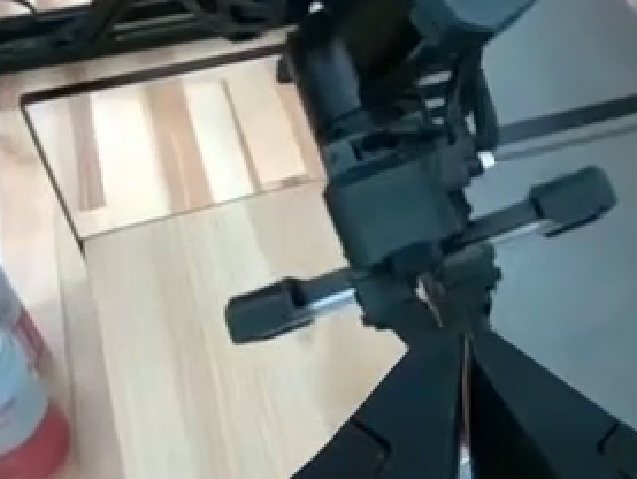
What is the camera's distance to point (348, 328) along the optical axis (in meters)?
0.530

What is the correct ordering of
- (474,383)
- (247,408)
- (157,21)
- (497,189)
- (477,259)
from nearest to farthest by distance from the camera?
(474,383) → (477,259) → (247,408) → (157,21) → (497,189)

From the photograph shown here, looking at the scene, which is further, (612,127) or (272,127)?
(612,127)

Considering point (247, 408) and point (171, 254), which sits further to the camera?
point (171, 254)

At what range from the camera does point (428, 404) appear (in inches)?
3.09

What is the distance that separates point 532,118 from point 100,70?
1.397 meters

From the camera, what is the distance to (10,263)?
2.076 ft

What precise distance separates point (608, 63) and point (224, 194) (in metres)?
1.801

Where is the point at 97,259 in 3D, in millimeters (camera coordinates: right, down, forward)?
(-163, 15, 576)

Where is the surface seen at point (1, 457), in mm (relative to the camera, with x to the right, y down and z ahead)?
(-181, 125, 446)

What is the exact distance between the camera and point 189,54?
0.837 m

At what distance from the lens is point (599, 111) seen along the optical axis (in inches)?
77.91

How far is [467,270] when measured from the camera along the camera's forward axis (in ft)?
1.069

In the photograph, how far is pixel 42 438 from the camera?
46.6 cm

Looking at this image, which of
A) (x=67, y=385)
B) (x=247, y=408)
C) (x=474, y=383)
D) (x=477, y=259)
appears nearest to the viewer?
(x=474, y=383)

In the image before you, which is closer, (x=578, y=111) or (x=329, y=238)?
(x=329, y=238)

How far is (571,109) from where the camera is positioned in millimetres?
1980

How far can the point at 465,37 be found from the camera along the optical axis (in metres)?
0.289

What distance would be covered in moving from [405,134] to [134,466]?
0.909 ft

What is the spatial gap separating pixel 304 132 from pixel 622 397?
38.84 inches

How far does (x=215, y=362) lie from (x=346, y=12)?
27.2 cm

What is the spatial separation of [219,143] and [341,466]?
2.245 ft

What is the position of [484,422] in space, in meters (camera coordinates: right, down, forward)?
(0.020, 0.022, 0.087)
